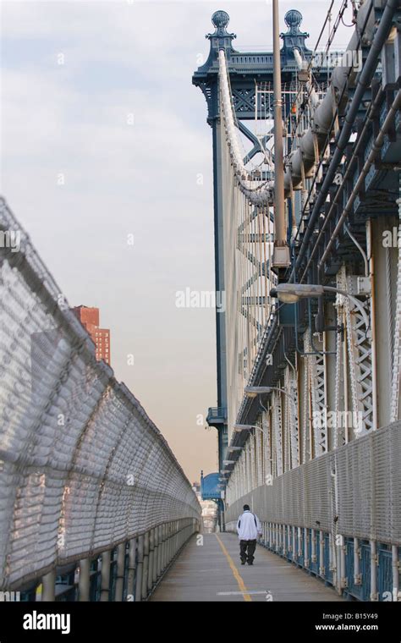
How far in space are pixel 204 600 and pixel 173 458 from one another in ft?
20.6

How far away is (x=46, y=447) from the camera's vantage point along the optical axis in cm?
753

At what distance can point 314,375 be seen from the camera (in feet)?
93.0

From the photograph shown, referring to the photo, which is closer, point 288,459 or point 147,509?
point 147,509

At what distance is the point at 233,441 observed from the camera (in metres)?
75.5

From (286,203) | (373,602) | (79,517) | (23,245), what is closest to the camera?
(23,245)

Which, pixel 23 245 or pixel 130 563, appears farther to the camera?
pixel 130 563

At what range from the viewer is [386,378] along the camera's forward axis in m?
17.8

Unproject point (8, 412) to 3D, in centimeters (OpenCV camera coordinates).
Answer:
(-94, 45, 623)

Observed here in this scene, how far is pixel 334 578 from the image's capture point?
18.2m

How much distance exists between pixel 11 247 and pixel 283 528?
26774 mm

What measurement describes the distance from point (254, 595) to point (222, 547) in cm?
2528

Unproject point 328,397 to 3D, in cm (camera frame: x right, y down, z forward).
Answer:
(273, 161, 2692)

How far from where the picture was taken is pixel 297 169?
27.5m

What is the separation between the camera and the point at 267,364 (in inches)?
1641

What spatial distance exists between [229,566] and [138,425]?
14.3 metres

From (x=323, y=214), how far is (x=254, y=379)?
26.9 m

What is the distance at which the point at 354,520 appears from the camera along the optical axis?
1597 cm

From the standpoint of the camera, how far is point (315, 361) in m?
29.0

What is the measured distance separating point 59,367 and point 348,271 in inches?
569

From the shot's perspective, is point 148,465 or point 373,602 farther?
point 148,465

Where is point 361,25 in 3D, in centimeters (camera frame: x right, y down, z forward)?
(188, -344, 1471)

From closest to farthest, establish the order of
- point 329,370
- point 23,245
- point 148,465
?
point 23,245 < point 148,465 < point 329,370
